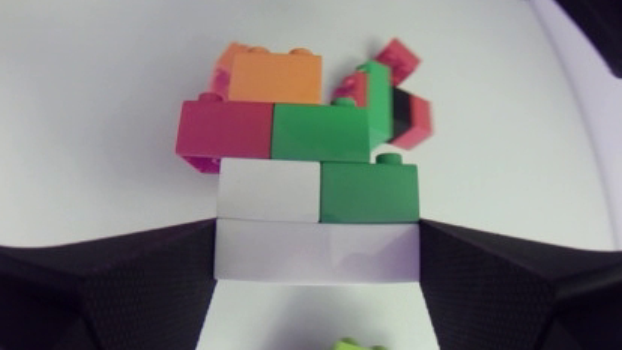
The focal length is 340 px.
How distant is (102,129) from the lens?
17.8 centimetres

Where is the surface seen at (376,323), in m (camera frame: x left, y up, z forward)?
(-0.041, -0.098, 0.206)

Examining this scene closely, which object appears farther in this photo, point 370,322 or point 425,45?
point 425,45

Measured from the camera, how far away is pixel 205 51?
0.738 ft

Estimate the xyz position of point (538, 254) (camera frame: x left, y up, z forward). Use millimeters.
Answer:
(-47, -18, 59)

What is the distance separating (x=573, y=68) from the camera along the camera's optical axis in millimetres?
536

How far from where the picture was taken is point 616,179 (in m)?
0.432

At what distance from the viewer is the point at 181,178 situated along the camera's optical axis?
7.50 inches

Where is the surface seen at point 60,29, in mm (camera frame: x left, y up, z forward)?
(183, 98, 181)

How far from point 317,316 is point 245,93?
140mm

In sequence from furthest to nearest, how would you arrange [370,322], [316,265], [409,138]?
[409,138] > [370,322] > [316,265]

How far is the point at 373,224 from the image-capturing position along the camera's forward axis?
11.2 centimetres

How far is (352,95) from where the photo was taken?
0.229 m

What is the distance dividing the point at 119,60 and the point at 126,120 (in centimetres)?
4.7

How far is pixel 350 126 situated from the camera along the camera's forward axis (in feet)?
0.380

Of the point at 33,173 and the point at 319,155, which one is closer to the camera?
the point at 319,155

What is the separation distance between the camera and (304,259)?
0.110 m

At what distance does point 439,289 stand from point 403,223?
0.093 ft

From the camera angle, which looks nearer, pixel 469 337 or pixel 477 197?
pixel 469 337

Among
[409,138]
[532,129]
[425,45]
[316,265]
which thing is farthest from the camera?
[532,129]

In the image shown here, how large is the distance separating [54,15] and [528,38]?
706mm

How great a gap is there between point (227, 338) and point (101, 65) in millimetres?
187

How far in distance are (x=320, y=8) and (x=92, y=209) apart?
0.834ft
